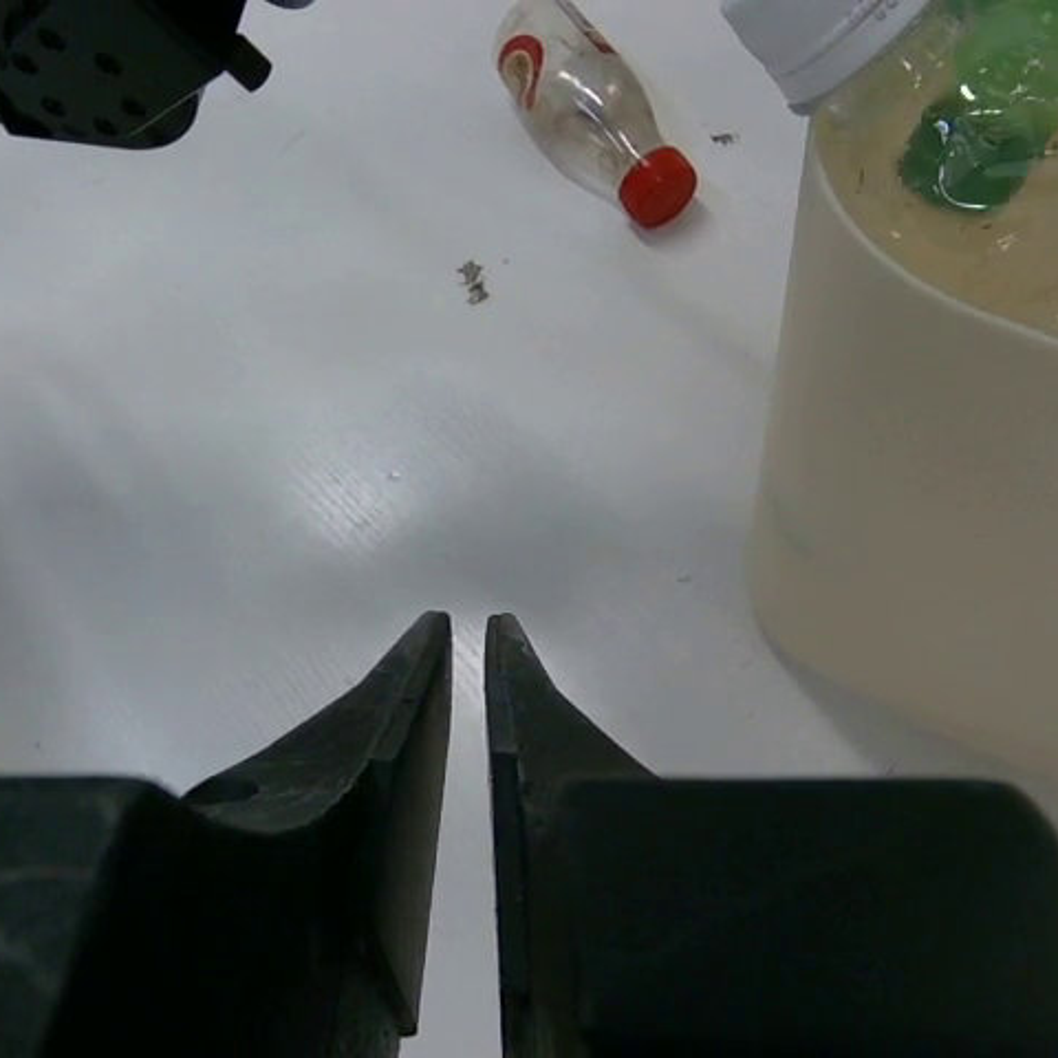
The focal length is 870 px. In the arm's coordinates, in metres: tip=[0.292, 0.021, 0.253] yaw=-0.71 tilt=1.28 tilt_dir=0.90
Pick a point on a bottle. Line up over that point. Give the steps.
Bottle: pixel (585, 111)
Where the gripper would land: (563, 792)
Offset right in the picture ~ 0.025 m
Offset up in the picture ~ 0.353 m
Picture right, in the arm's axes = (cos(yaw), sin(yaw)) = (cos(-0.71), sin(-0.71)) = (0.758, -0.652)
Picture up, in the arm's axes = (-sin(yaw), cos(yaw)) = (0.652, 0.758)
Move = offset right * picture right + offset up * picture up = 0.025 * (0.758, -0.652) + 0.353 * (0.652, 0.758) = (0.249, 0.251) m
Target = tip + move = (0.292, 0.021) + (0.249, 0.251) = (0.541, 0.272) m
Distance to move = sqrt(0.249**2 + 0.251**2) = 0.354 m
Lined up before moving (within 0.02 m)? 0.354 >= 0.02, so no
